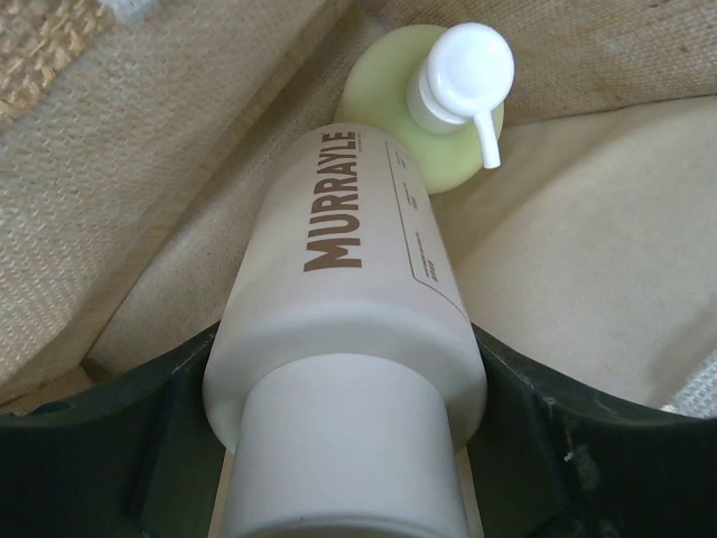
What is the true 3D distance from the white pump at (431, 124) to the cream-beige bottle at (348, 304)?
roughly 0.114 meters
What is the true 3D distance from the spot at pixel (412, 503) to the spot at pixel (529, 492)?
roughly 0.026 meters
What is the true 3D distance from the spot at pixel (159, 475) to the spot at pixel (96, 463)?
roughly 0.023 meters
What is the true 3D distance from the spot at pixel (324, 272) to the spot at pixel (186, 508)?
roughly 0.062 meters
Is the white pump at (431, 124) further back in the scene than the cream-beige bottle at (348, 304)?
yes
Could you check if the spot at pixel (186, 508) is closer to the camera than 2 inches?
no
